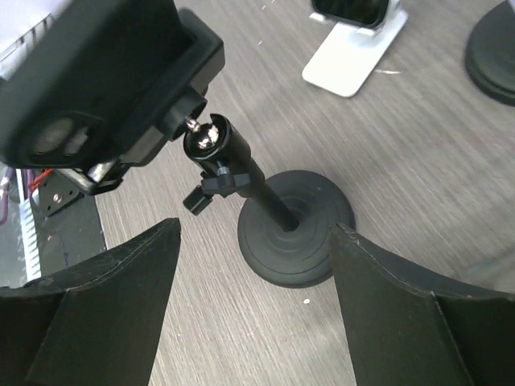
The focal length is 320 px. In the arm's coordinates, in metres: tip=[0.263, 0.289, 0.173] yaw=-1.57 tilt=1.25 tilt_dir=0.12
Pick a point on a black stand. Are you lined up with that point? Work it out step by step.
Black stand: at (491, 47)
Where the gripper would land if lowered vertically: (308, 267)
Error right in the picture ≈ 0.173 m
Error up in the picture ≈ 0.180 m
Picture right, in the arm's axes = (cos(yaw), sin(yaw)) = (cos(-1.57), sin(-1.57)) = (0.001, -1.000)
Picture up, in the arm's axes = (-sin(yaw), cos(yaw)) = (1.000, 0.001)
Move = error right * picture right + error up * picture up = 0.173 * (0.001, -1.000) + 0.180 * (1.000, 0.001) = (0.180, -0.173) m
Goal = tip + move = (0.263, 0.289) + (0.180, -0.173) = (0.443, 0.116) m
Length of the move = sqrt(0.180^2 + (-0.173)^2) = 0.250 m
Lined up (within 0.02 m)? 0.250 >= 0.02, so no
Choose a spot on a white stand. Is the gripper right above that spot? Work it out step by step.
White stand: at (349, 54)
Where the gripper would land if lowered vertically: (308, 267)
Error right in the picture ≈ 0.055 m
Error up in the picture ≈ 0.217 m
Picture right, in the arm's axes = (cos(yaw), sin(yaw)) = (cos(-1.57), sin(-1.57)) = (0.001, -1.000)
Picture up, in the arm's axes = (-sin(yaw), cos(yaw)) = (1.000, 0.001)
Move = error right * picture right + error up * picture up = 0.055 * (0.001, -1.000) + 0.217 * (1.000, 0.001) = (0.217, -0.055) m
Goal = tip + move = (0.263, 0.289) + (0.217, -0.055) = (0.480, 0.234) m
Length of the move = sqrt(0.217^2 + (-0.055)^2) = 0.224 m
Lined up (within 0.02 m)? 0.224 >= 0.02, so no
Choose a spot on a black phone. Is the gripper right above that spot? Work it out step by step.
Black phone: at (367, 14)
Where the gripper would land if lowered vertically: (308, 267)
Error right in the picture ≈ 0.073 m
Error up in the picture ≈ 0.203 m
Picture right, in the arm's axes = (cos(yaw), sin(yaw)) = (cos(-1.57), sin(-1.57)) = (0.001, -1.000)
Picture up, in the arm's axes = (-sin(yaw), cos(yaw)) = (1.000, 0.001)
Move = error right * picture right + error up * picture up = 0.073 * (0.001, -1.000) + 0.203 * (1.000, 0.001) = (0.203, -0.073) m
Goal = tip + move = (0.263, 0.289) + (0.203, -0.073) = (0.466, 0.216) m
Length of the move = sqrt(0.203^2 + (-0.073)^2) = 0.216 m
Lined up (within 0.02 m)? 0.216 >= 0.02, so no
